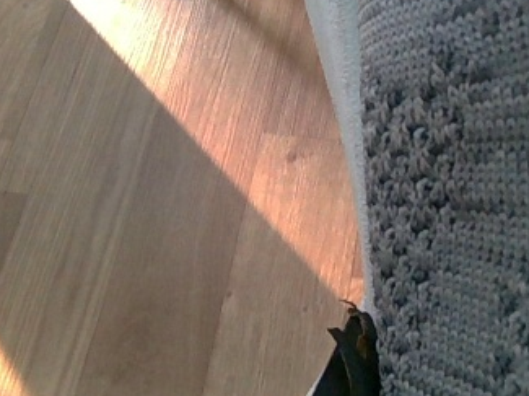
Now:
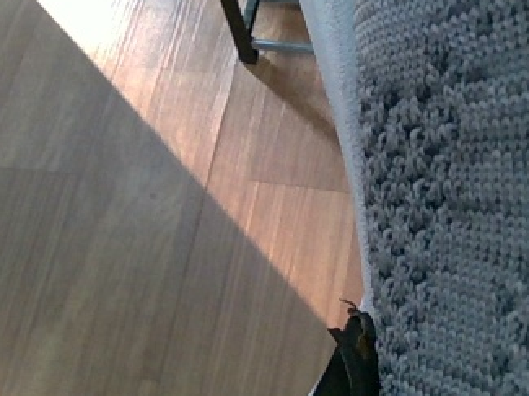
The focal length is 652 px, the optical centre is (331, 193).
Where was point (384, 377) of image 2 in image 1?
on the gripper
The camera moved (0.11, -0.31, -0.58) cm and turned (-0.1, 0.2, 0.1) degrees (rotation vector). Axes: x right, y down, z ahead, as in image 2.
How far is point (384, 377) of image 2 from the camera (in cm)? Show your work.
In image 1: it moves with the camera, so can't triangulate
Depth by eye ≈ 8.0 cm
